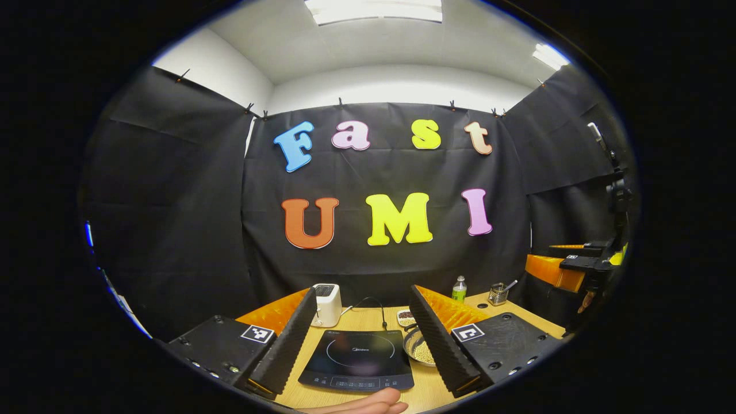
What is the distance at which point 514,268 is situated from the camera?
29.54 inches

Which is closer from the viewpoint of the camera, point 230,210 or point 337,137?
point 230,210

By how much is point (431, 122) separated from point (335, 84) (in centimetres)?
108.7

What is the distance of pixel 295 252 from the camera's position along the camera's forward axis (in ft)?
2.855

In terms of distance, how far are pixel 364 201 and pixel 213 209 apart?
78.2 cm

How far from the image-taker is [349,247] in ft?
2.918

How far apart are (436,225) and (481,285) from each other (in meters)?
0.491

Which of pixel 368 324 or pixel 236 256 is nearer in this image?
pixel 368 324

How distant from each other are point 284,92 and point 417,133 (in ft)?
5.022

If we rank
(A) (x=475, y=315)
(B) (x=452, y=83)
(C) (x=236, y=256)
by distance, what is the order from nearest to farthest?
(A) (x=475, y=315) → (C) (x=236, y=256) → (B) (x=452, y=83)

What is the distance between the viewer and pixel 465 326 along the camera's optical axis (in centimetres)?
6.5

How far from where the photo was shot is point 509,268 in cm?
76.8

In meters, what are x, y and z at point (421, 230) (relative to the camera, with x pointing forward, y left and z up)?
(0.910, -0.281, -0.117)

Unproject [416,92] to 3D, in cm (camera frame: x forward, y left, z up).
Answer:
(120.7, -41.1, 111.8)

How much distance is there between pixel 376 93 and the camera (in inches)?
49.95

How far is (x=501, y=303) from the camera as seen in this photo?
1.788 ft

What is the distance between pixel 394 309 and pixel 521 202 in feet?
3.265

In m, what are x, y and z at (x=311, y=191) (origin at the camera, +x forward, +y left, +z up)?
(0.910, 0.283, 0.111)

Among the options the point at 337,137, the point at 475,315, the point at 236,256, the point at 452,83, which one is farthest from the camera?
the point at 452,83

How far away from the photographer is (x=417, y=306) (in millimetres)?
118

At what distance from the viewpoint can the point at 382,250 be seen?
2.924 ft

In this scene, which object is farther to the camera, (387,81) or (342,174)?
(387,81)

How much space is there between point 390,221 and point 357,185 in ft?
0.871
